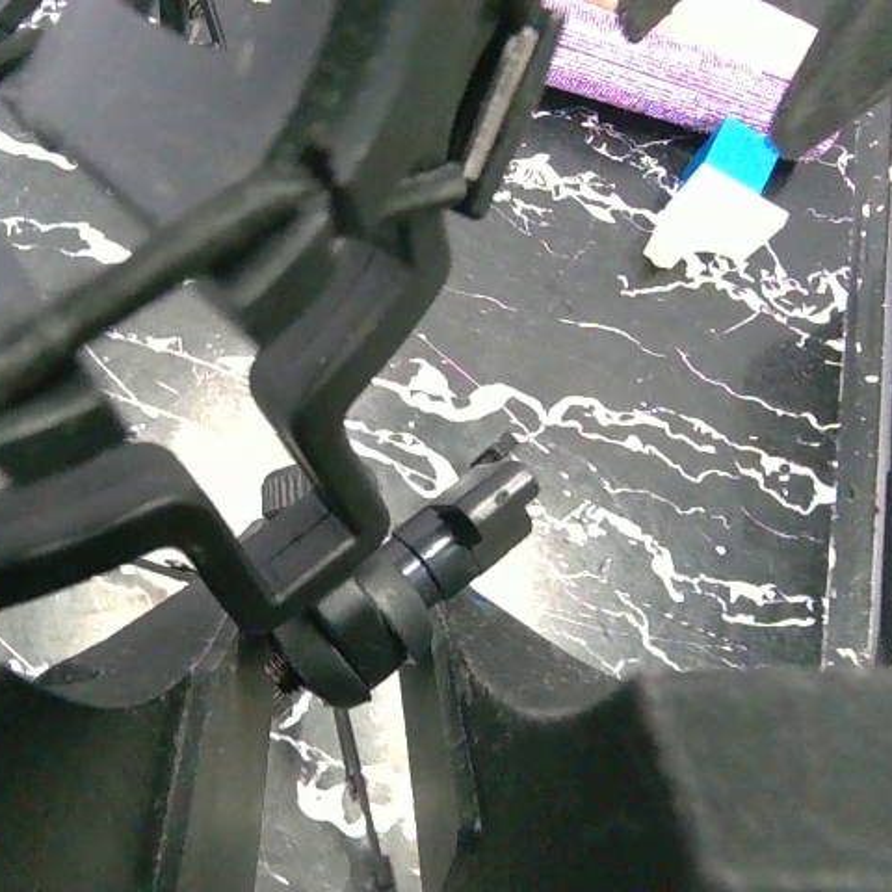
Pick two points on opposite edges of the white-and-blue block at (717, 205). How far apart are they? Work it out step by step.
True size ≈ 5.2 cm
Opposite edges: (683, 185), (771, 237)
Size in pixels = sqrt((771 - 683)^2 + (237 - 185)^2) = 102 px
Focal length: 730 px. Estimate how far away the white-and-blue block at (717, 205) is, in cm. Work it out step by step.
Distance = focal length * true size / size in pixels = 730 * 5.2 / 102 = 37.2 cm
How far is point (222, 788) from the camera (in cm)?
7.2
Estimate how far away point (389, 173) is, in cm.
6.1
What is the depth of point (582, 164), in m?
0.383
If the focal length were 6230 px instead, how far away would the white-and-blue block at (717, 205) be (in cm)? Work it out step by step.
Distance = focal length * true size / size in pixels = 6230 * 5.2 / 102 = 317.6 cm
